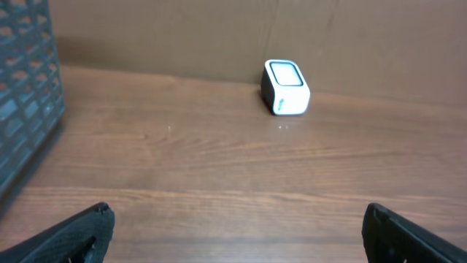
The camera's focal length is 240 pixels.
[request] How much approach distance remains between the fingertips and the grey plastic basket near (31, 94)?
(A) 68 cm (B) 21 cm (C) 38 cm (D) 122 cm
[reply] B
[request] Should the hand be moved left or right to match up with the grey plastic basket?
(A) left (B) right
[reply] A
